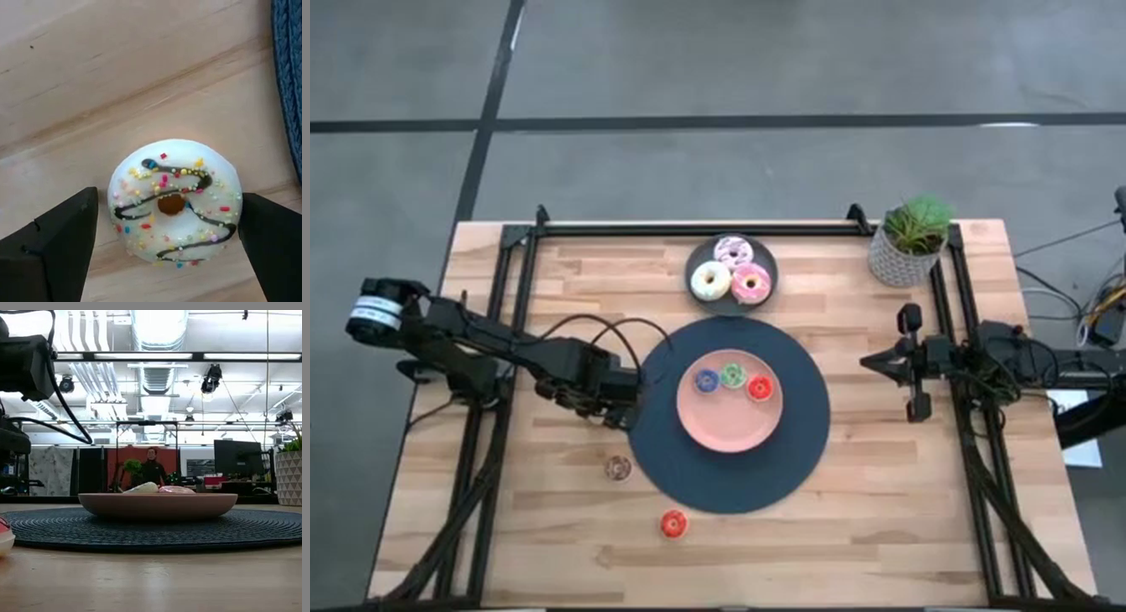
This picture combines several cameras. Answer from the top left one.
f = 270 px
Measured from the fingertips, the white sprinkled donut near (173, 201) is 0.4 inches away.
